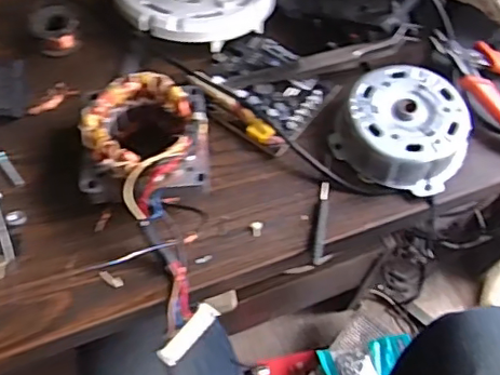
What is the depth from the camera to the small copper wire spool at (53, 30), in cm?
42.7
